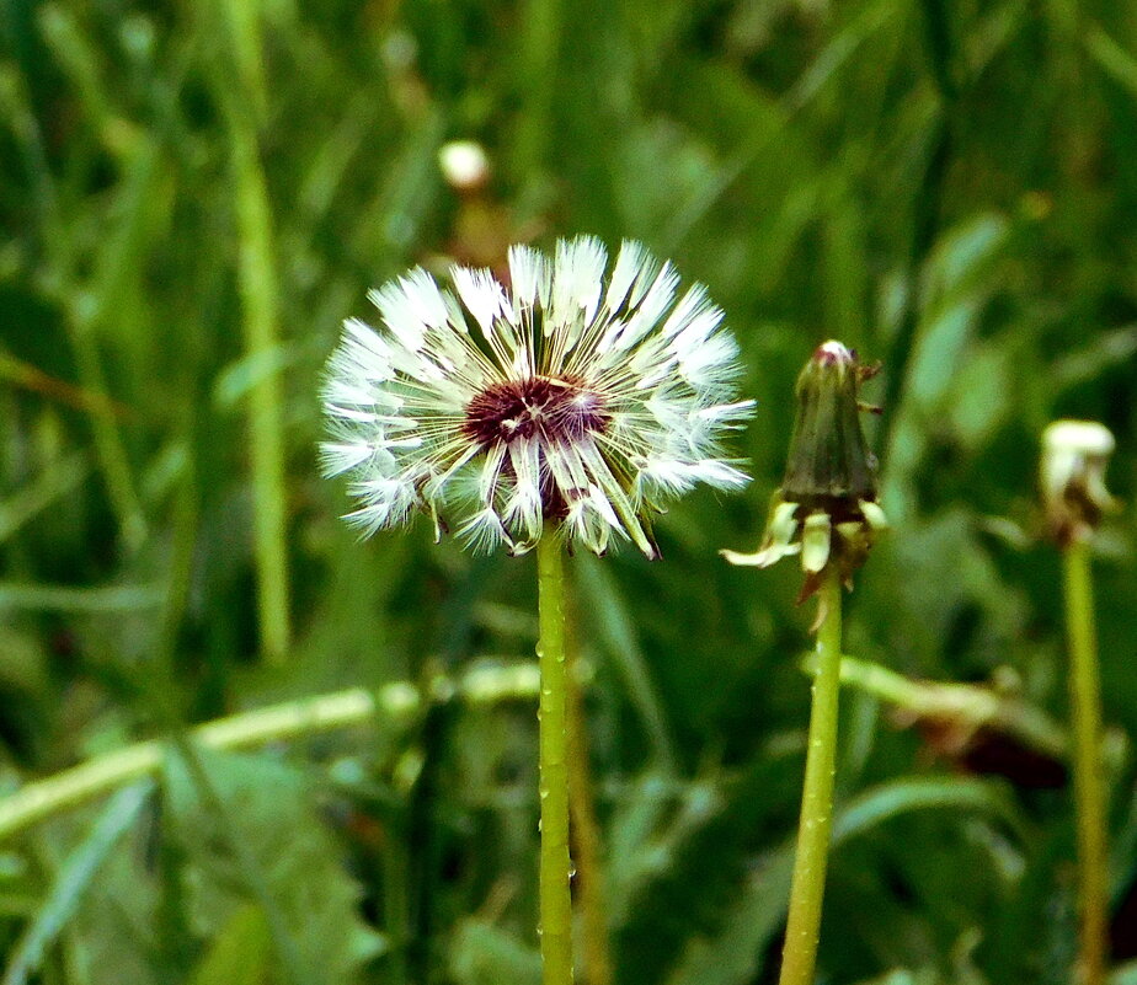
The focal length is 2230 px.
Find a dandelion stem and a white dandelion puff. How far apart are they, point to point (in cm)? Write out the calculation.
Dandelion stem: pixel (555, 767), depth ~ 20.3 cm
White dandelion puff: pixel (535, 400), depth ~ 22.0 cm
Difference across the image ~ 3.4 cm
Depth difference = 22.0 - 20.3 = 1.7 cm
Straight-line distance = sqrt(difference across the image**2 + depth difference**2) = sqrt(3.4**2 + 1.7**2) = 3.8 cm
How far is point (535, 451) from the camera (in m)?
0.22
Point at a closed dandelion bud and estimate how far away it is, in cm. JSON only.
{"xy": [826, 476], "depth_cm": 21.5}
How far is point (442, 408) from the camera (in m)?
0.22
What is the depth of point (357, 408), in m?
0.24
